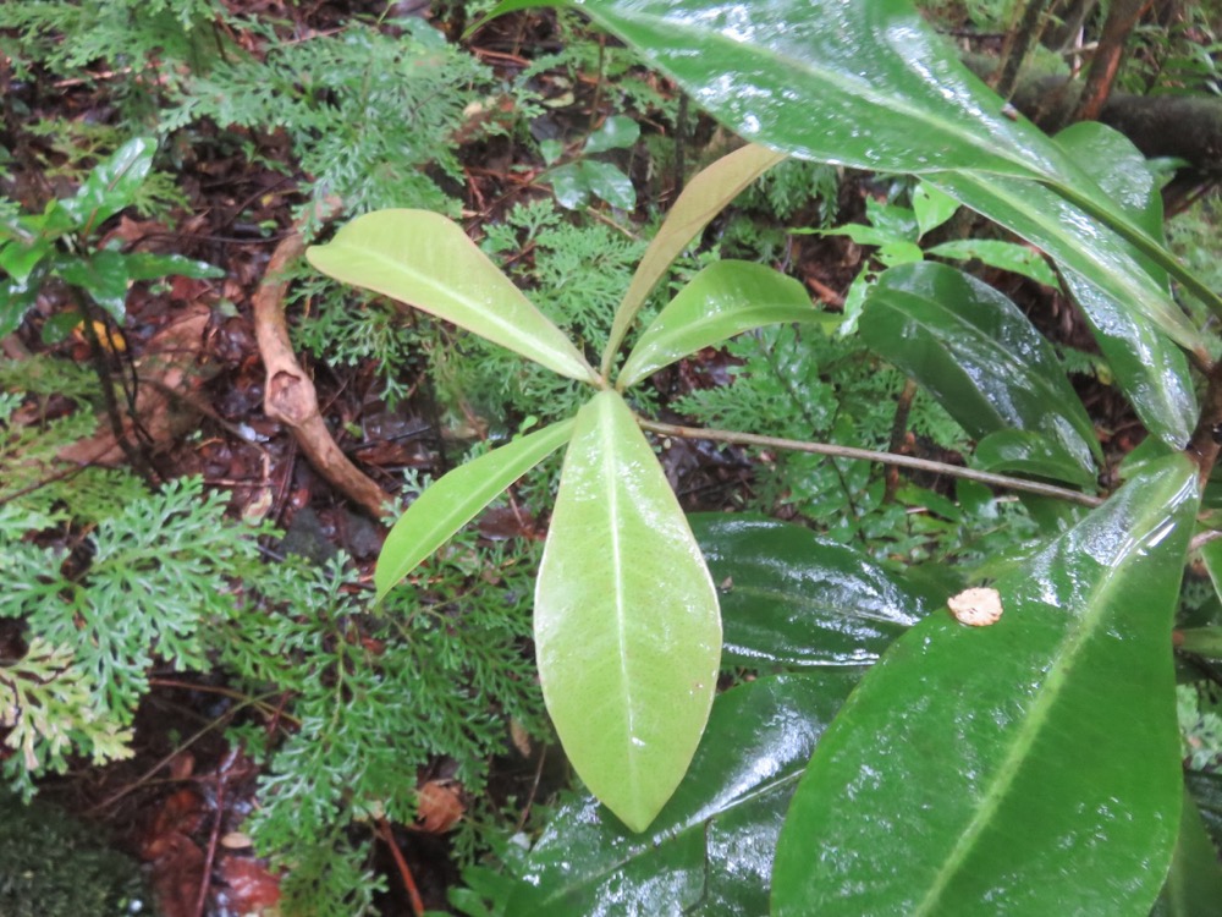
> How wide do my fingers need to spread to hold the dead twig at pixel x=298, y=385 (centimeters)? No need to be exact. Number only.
3
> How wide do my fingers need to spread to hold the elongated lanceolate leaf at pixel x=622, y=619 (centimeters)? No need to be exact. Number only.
5
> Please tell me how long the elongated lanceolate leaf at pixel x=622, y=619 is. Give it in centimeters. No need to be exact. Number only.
12
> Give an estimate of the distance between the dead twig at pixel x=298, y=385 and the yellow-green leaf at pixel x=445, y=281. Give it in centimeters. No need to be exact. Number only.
27
